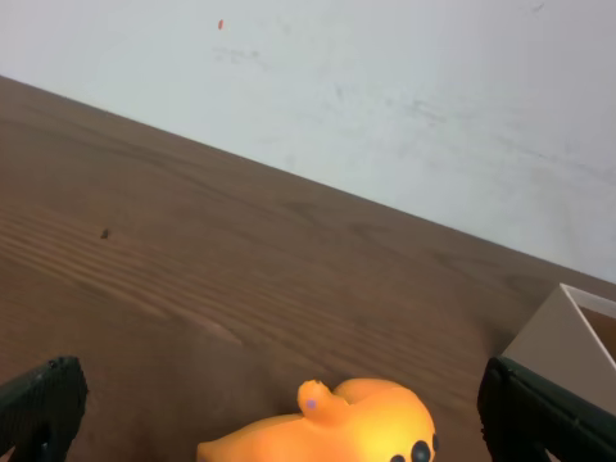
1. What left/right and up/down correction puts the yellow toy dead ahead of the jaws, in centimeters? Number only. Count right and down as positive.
[4.7, 11.0]
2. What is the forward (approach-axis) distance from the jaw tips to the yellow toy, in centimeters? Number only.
7.7
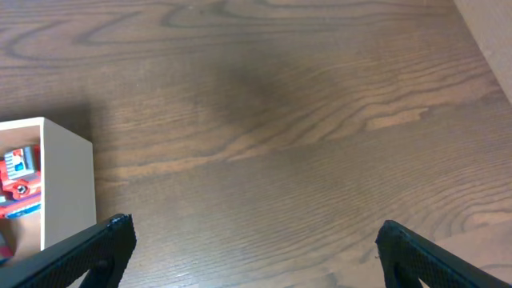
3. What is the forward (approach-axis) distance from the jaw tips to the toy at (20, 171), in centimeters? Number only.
15.9
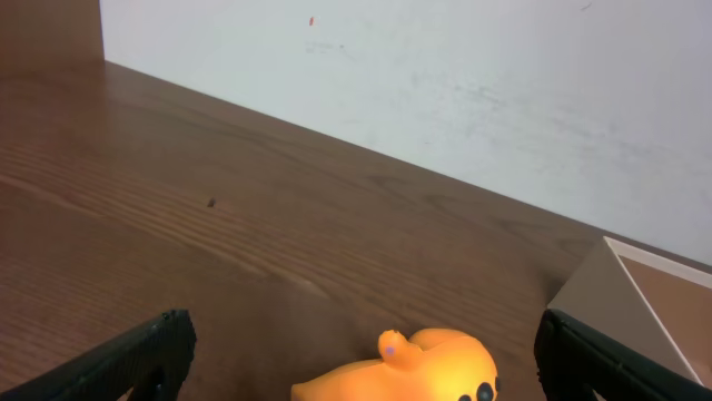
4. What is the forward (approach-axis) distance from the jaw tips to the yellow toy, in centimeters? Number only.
7.5
